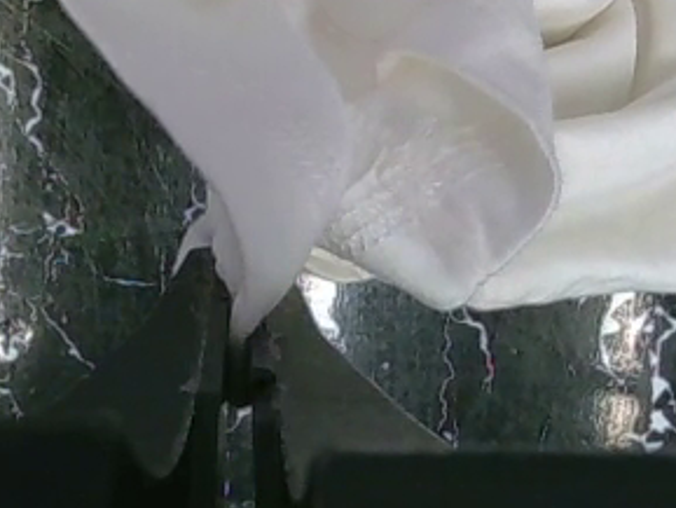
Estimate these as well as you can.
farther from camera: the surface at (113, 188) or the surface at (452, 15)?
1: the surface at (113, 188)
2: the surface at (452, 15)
1
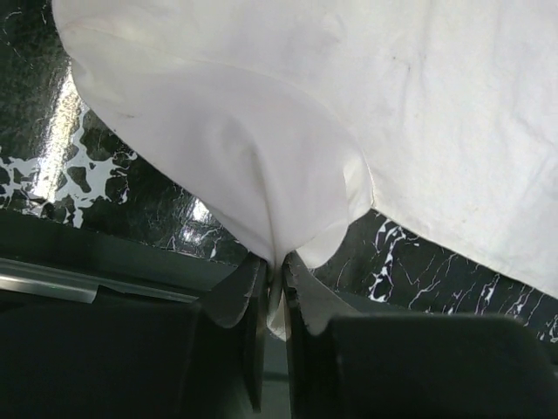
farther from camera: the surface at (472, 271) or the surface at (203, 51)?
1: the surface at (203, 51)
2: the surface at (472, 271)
2
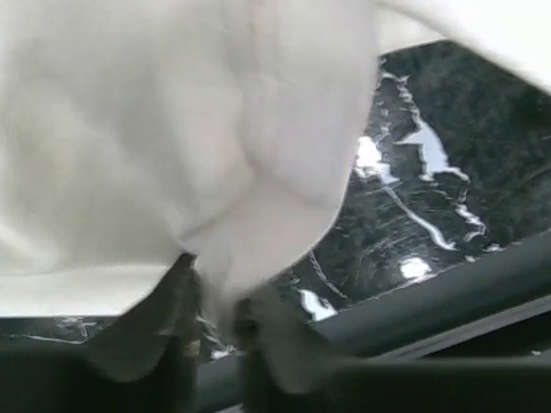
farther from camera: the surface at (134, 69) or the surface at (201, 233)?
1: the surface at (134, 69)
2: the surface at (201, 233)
2
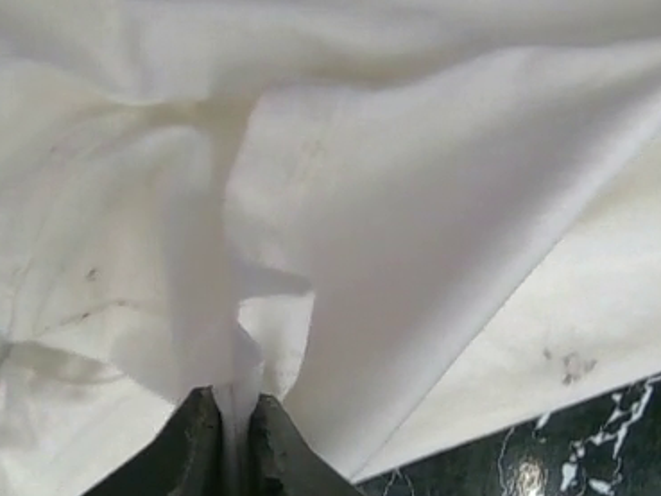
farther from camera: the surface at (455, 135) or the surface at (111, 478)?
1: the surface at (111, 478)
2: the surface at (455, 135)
2
